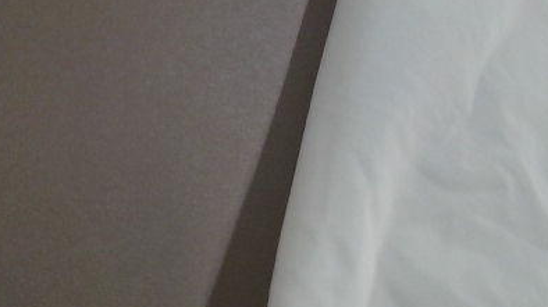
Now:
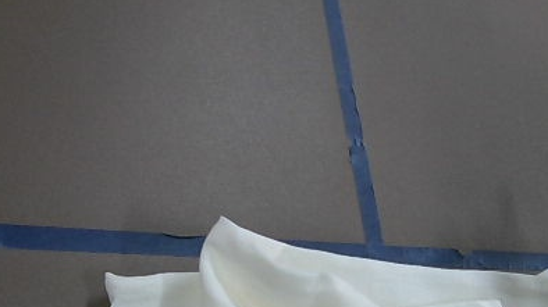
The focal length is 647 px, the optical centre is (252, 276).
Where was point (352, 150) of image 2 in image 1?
out of view
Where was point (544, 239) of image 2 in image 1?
out of view
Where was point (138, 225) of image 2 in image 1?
out of view
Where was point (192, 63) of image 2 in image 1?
out of view
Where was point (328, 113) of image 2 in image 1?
out of view
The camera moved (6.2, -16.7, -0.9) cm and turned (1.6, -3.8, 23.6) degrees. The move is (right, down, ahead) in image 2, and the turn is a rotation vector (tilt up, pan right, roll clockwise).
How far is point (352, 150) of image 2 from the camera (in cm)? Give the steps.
Same point in image 1: out of view, so can't triangulate
Estimated depth ≈ 32.1 cm
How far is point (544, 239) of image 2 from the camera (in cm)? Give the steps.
Same point in image 1: out of view, so can't triangulate
Estimated depth ≈ 35.2 cm
